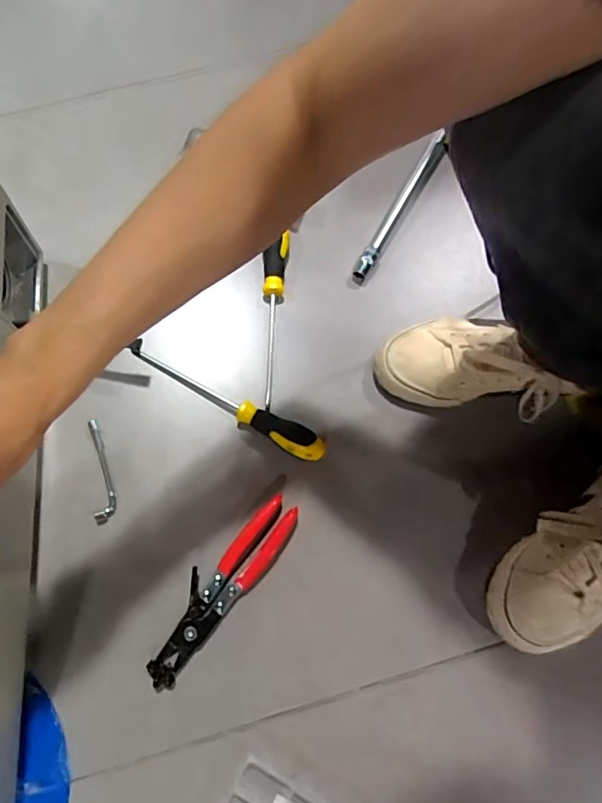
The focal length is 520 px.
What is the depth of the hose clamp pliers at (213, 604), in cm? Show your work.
Edges: (298, 507), (152, 684)
Actual size across the line of sight ≈ 23.6 cm
Size in the image = √((298 − 152)² + (684 − 507)²) = 229 px
Depth = focal length × actual size ÷ size in the image = 520 × 23.6 ÷ 229 = 53.6 cm
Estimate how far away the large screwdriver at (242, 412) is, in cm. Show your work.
Edges: (129, 345), (323, 455)
Actual size across the line of sight ≈ 25.2 cm
Size in the image = √((323 − 129)² + (455 − 345)²) = 223 px
Depth = focal length × actual size ÷ size in the image = 520 × 25.2 ÷ 223 = 58.8 cm
